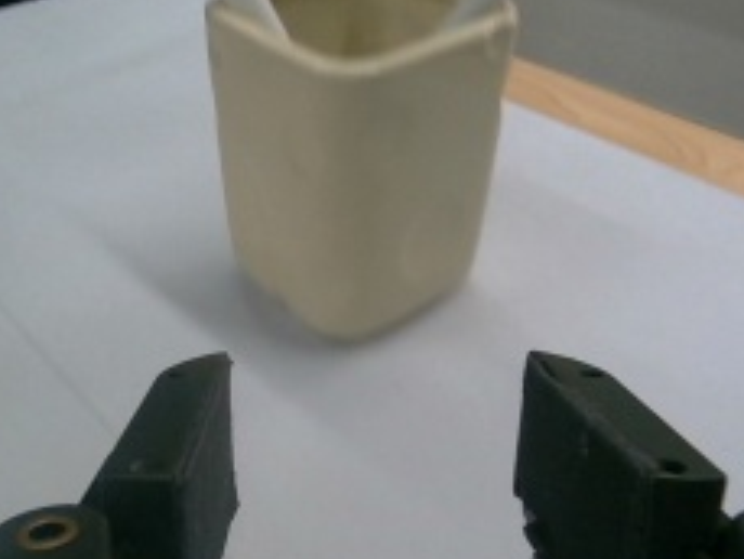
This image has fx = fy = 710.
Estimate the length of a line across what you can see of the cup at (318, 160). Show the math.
True size ≈ 9.4 cm
Endpoints: (222, 160), (492, 160)
Apparent size = 492 - 222 = 270 px
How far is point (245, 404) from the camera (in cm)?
24.8
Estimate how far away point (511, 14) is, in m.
0.215
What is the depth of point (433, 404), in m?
0.246
